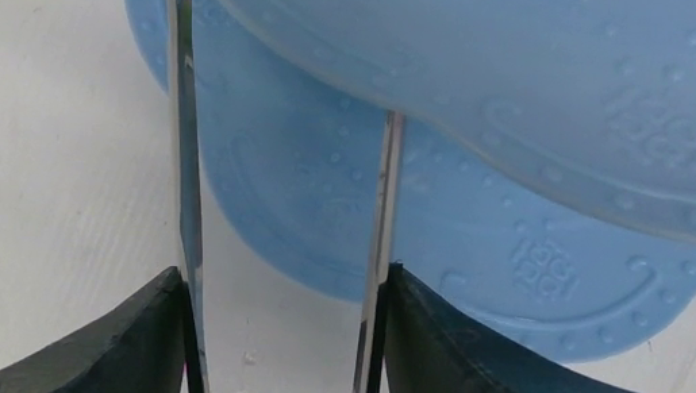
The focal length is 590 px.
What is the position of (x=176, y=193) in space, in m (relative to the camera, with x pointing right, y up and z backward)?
(-0.063, 0.001, -0.209)

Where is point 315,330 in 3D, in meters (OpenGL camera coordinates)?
(-0.012, -0.048, -0.208)

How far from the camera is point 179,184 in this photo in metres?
0.209

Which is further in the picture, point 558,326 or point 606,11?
point 558,326

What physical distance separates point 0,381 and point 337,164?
5.62 inches

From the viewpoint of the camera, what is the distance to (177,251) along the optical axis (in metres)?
0.208

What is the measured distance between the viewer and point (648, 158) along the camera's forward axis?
4.03 inches

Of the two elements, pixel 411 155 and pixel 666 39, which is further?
pixel 411 155

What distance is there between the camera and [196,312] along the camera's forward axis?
0.676 ft

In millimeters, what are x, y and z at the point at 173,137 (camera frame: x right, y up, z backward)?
(-65, 22, -210)

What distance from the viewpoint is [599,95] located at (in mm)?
103

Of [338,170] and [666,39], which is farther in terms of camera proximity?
[338,170]

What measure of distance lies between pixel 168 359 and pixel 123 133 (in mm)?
122

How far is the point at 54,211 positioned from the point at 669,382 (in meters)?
0.228

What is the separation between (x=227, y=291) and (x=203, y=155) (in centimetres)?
5.0

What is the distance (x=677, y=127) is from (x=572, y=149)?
2.0 cm

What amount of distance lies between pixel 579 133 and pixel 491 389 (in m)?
0.047

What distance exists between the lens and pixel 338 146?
0.673 ft

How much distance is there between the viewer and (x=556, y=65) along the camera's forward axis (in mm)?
102

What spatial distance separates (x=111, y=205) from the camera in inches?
8.18

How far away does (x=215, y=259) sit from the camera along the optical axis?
0.208 m
